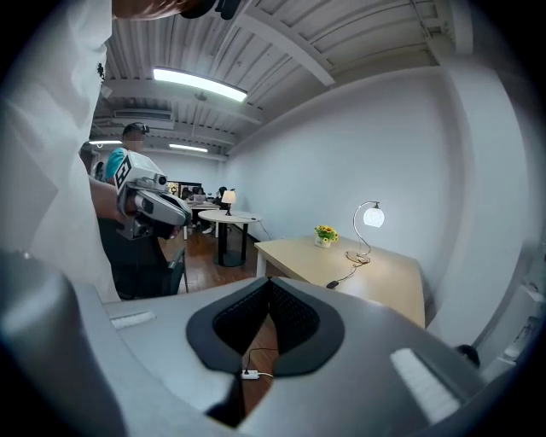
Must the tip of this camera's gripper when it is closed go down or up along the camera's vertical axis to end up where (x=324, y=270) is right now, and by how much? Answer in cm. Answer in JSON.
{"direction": "down", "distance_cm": 23.1}

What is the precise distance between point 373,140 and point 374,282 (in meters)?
1.30

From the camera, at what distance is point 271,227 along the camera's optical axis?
7.825ft

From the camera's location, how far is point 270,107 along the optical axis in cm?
212.6

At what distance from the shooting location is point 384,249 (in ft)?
3.11

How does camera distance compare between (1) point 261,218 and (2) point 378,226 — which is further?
(1) point 261,218

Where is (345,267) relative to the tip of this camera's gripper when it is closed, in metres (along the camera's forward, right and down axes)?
(0.534, 0.414, 0.242)

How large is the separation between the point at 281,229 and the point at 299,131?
1610 mm

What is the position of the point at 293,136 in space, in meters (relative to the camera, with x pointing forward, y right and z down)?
(1.881, 0.327, -1.265)

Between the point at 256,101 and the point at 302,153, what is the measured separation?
1.50m

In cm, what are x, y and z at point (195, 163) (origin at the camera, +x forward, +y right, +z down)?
(436.9, -302.6, -201.7)

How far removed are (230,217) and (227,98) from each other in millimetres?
2186

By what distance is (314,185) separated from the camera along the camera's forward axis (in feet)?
5.35

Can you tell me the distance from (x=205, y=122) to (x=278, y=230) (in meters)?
3.43

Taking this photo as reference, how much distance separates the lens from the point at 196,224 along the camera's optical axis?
337.8 cm

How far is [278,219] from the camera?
2.23 metres

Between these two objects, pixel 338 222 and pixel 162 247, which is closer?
pixel 338 222

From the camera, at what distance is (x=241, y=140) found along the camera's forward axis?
3240 mm

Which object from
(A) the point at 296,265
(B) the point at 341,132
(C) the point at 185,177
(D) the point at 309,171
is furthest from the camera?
(C) the point at 185,177

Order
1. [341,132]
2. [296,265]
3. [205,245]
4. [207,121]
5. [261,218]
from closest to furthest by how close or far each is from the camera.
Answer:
1. [296,265]
2. [341,132]
3. [261,218]
4. [205,245]
5. [207,121]

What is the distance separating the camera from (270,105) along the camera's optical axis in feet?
6.81

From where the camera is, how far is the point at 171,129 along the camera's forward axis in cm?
246.5

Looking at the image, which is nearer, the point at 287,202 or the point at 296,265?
the point at 296,265

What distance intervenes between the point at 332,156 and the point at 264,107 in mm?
1906

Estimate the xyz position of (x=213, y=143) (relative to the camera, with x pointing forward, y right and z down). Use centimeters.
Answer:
(441.0, -235.0, -280.5)

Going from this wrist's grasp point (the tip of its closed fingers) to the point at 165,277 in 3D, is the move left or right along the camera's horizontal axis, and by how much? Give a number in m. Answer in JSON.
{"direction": "left", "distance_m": 0.606}

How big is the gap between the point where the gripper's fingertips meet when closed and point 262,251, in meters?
0.73
